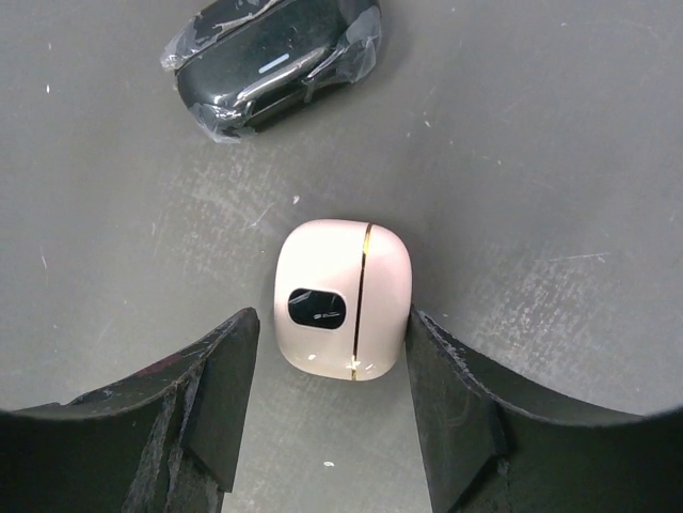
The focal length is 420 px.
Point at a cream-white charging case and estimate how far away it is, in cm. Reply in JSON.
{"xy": [345, 273], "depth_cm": 13.0}
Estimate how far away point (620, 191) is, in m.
0.132
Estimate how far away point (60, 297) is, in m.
0.175
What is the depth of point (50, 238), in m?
0.170
